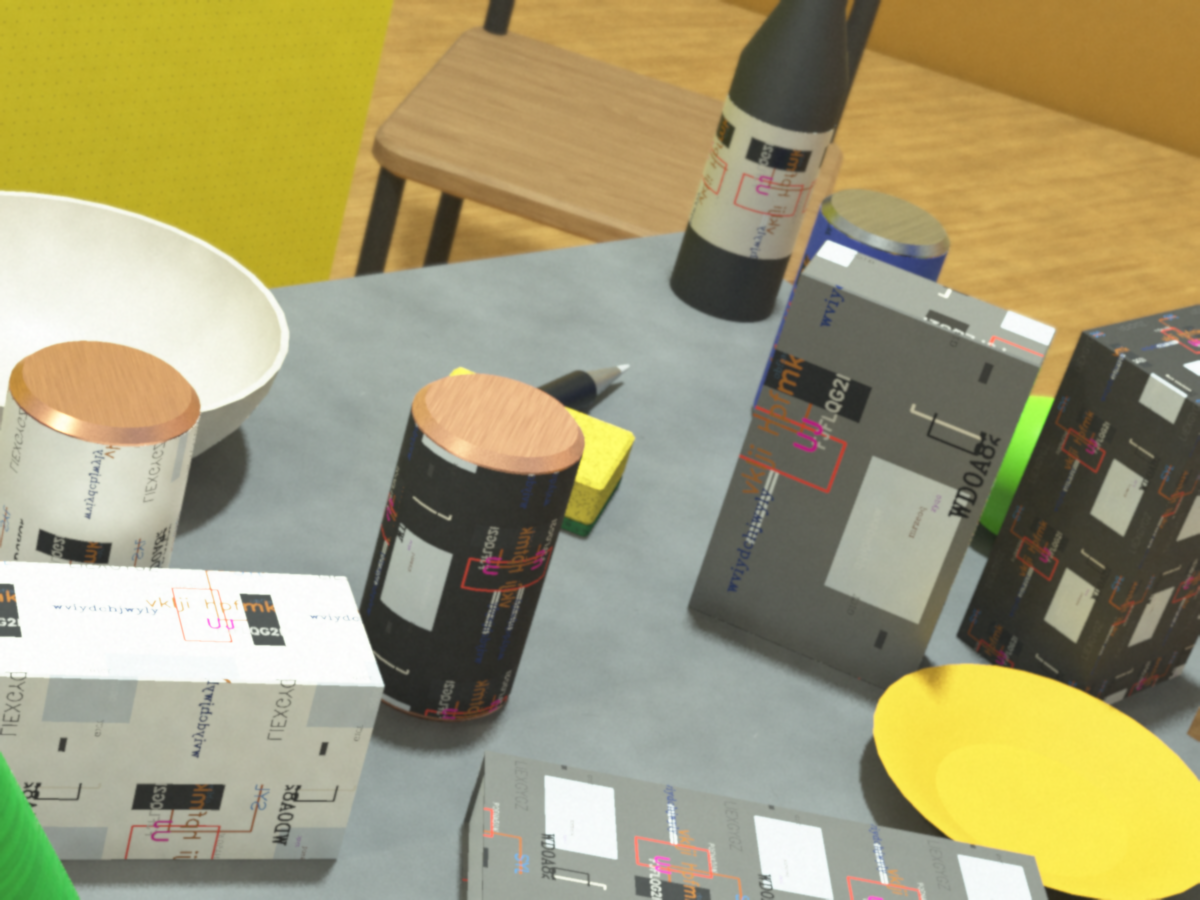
The camera sees the box located at (1104, 520) at a depth of 98.0 cm.
The depth of the can located at (467, 543) is 84.8 cm.
Comparing how far the spot at (1171, 650) and the spot at (160, 485) are from the camera, the farther is the spot at (1171, 650).
The z-distance from the camera to the plate located at (1043, 779) is 96.2 cm.
In camera coordinates, the spot at (111, 796) has a depth of 76.5 cm.
The distance between the camera and the spot at (727, 126) comes out to 123.3 cm.
Measured from the camera, the closer of the spot at (403, 514) and the spot at (579, 29) is the spot at (403, 514).
